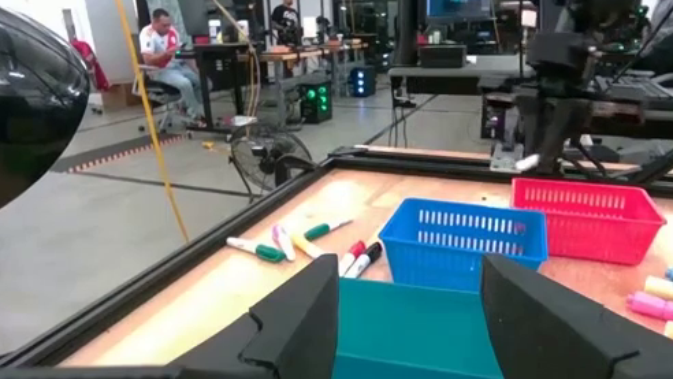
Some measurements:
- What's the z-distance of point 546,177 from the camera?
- 652 mm.
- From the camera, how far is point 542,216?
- Approximately 446 mm.
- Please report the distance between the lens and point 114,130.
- It's roughly 4220 mm from the lens.
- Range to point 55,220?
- Looks like 2623 mm.
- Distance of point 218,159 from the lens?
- It's about 3552 mm away.
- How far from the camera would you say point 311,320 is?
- 77 mm.
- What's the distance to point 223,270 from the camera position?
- Around 486 mm.
